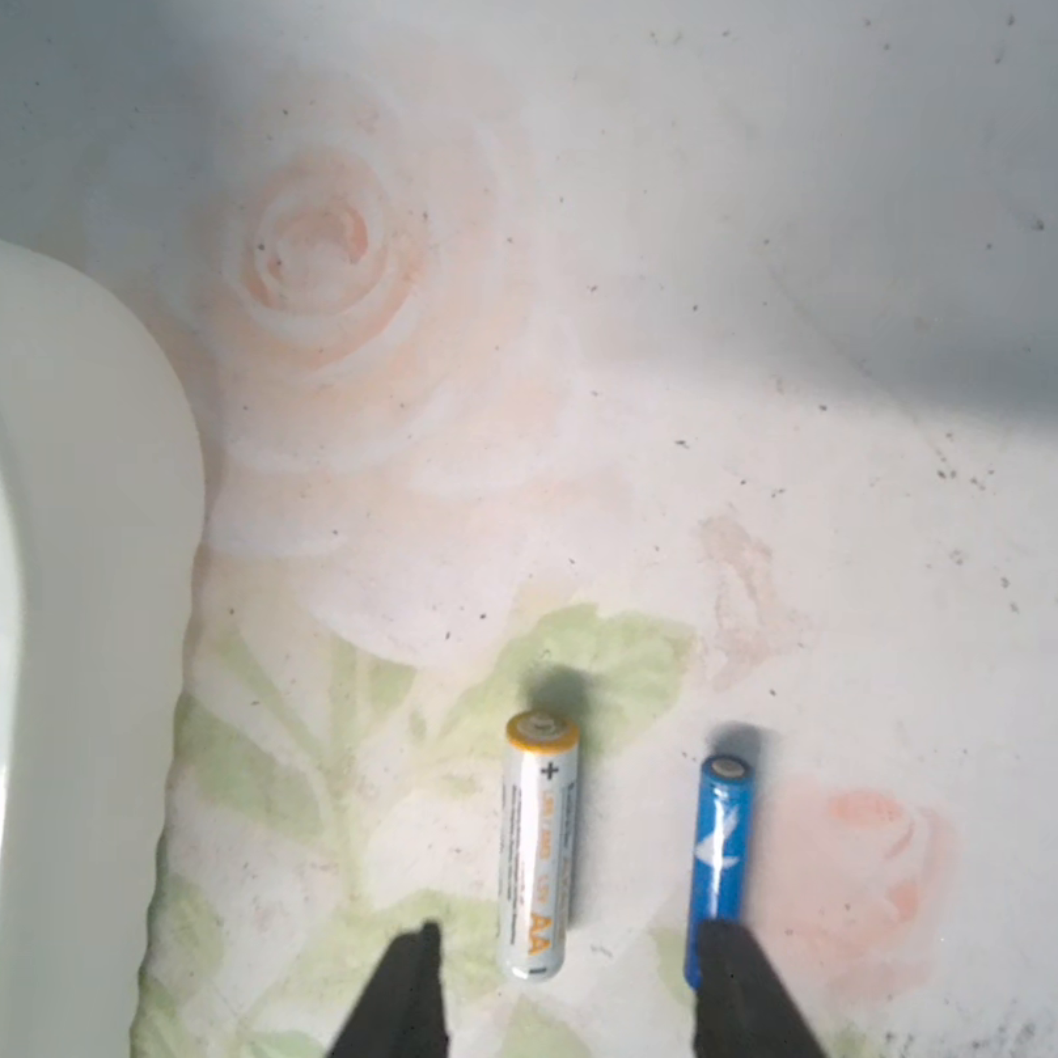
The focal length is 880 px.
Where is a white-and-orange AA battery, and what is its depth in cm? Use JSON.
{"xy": [540, 778], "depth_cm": 16.7}
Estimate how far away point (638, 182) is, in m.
0.158
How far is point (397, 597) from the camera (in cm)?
18.1
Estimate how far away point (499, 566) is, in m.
0.175
